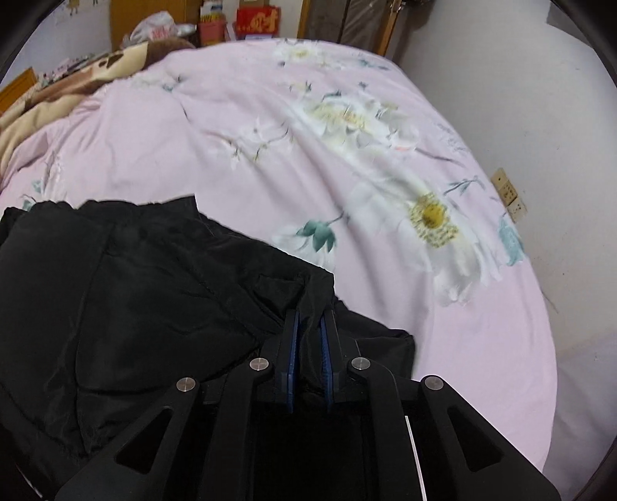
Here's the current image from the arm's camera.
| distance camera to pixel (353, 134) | 27.4 cm |
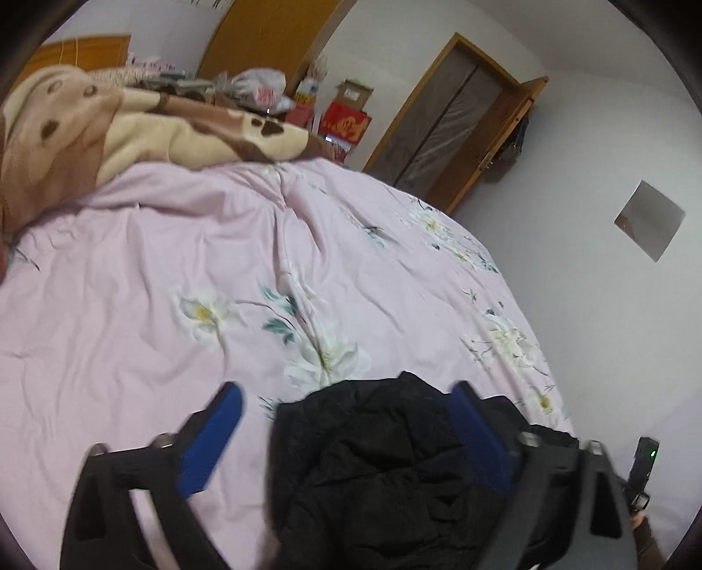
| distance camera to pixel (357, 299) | 50.0 cm |
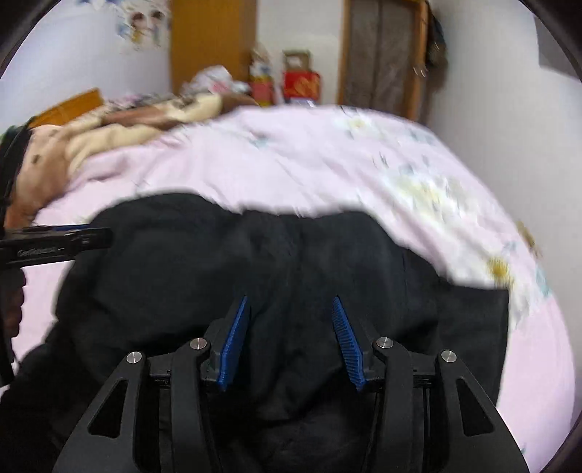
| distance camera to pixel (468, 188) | 34.8 cm |
